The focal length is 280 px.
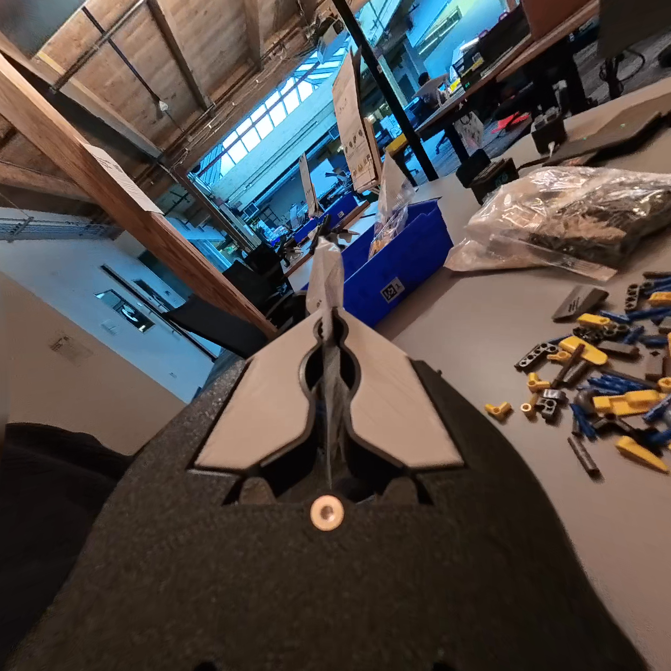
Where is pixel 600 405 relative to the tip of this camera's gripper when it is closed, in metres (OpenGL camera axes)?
(0.184, -0.063, -0.043)

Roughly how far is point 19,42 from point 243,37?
178.06 inches

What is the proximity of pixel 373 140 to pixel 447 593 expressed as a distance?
1.339 metres

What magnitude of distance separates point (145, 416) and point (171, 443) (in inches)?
185.59

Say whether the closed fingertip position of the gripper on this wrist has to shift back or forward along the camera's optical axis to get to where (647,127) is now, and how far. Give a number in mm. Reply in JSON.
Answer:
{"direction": "forward", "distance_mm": 227}

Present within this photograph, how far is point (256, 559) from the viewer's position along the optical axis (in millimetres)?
46

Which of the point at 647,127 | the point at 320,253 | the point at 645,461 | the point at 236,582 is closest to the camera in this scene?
the point at 236,582

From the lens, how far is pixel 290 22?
4.999 metres

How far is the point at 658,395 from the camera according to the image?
182mm

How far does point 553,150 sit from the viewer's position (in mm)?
538

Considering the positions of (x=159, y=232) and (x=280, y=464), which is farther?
(x=159, y=232)

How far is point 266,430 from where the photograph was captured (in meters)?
0.072

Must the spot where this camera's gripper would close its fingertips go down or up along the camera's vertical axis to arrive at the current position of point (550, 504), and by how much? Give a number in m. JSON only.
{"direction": "down", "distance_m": 0.049}

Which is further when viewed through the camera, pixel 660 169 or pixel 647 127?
pixel 647 127

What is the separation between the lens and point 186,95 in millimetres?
4651

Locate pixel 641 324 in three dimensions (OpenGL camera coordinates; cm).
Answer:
(24.3, 0.9, -22.4)

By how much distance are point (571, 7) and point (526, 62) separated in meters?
0.263

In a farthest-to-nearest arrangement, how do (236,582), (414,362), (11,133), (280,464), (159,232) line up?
1. (11,133)
2. (159,232)
3. (414,362)
4. (280,464)
5. (236,582)

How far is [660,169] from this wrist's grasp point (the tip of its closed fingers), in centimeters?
45.8

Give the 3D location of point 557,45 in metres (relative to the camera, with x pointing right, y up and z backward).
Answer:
(1.202, 1.564, -1.521)

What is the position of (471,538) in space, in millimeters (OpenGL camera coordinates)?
(24, -35, -49)

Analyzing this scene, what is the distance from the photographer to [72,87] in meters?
2.785

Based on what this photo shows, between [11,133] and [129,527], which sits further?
[11,133]

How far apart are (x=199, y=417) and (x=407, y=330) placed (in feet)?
1.287

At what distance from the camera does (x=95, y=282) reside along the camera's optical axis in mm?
4257

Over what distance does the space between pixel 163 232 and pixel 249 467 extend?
6.507 feet

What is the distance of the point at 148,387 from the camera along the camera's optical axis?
3777 millimetres
